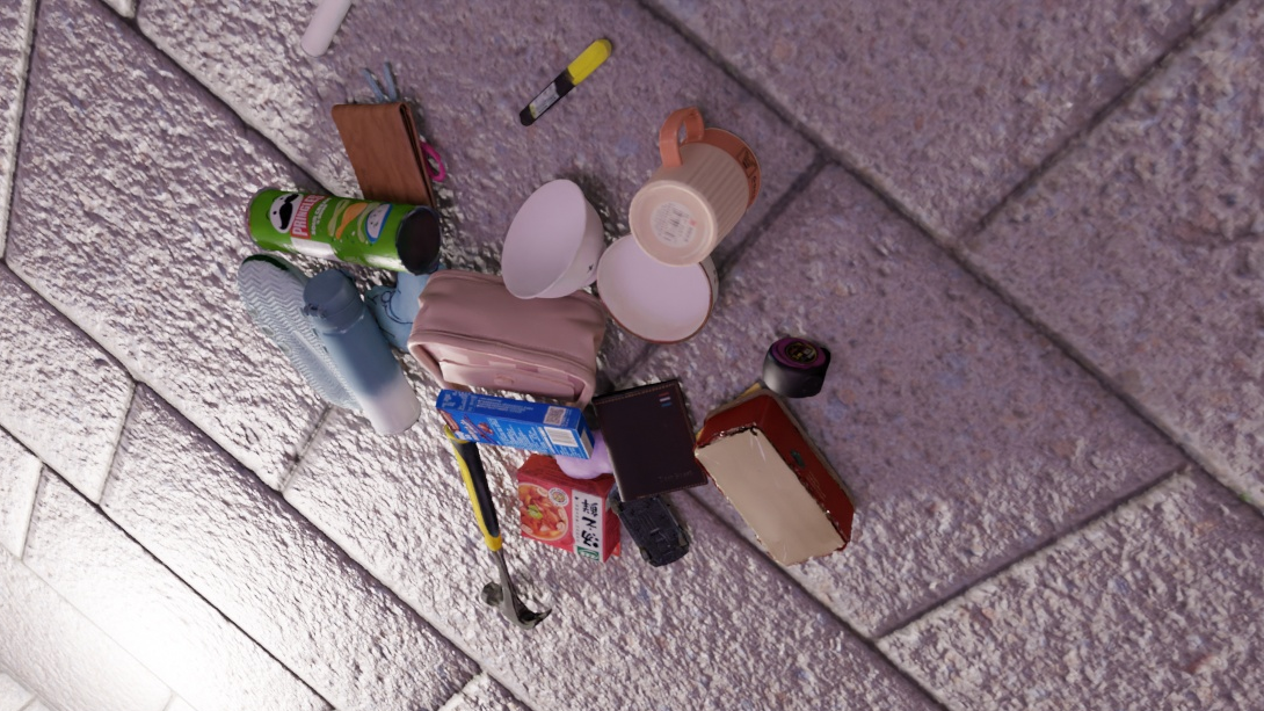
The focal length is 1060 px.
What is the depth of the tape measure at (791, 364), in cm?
97.8
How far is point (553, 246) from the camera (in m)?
0.981
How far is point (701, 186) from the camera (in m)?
0.852
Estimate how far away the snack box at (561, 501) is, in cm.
124.6
